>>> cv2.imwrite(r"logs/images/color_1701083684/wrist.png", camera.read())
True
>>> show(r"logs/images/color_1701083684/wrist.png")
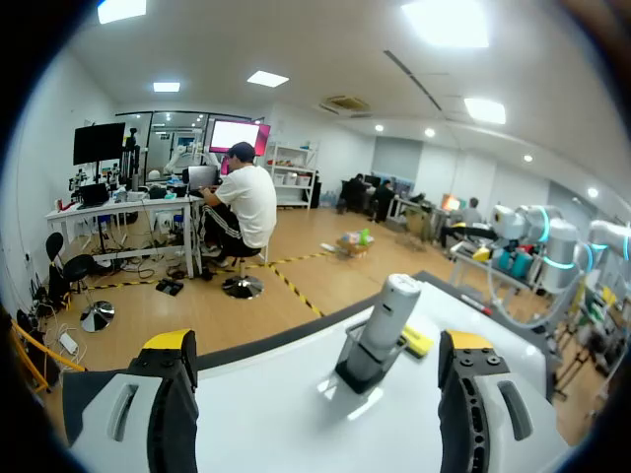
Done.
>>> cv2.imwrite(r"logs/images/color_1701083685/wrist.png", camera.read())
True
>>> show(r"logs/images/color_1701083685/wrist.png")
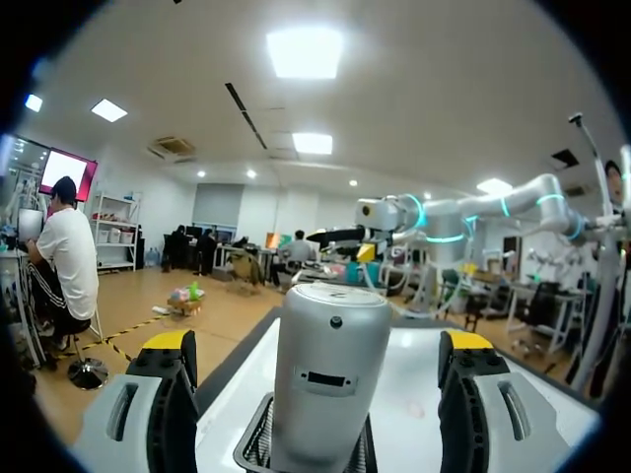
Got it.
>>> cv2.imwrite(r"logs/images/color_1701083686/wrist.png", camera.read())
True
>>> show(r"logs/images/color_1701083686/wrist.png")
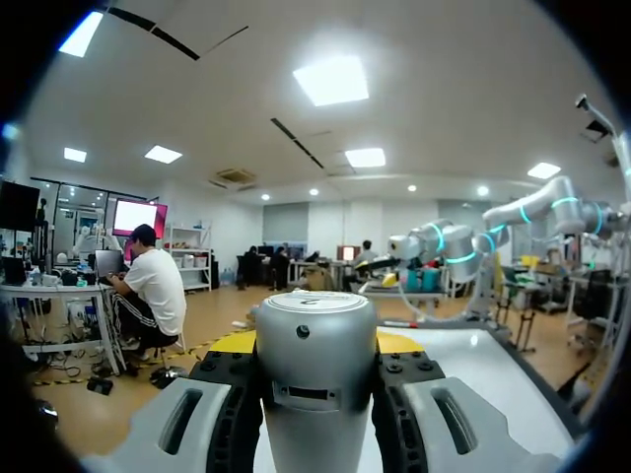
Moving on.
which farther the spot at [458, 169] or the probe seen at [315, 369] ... spot at [458, 169]
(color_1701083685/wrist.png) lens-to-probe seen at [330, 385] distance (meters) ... 0.06
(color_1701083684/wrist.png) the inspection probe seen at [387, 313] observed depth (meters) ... 0.23
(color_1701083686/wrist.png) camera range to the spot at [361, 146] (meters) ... 2.88
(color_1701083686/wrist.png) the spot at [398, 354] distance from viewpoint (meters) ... 0.08
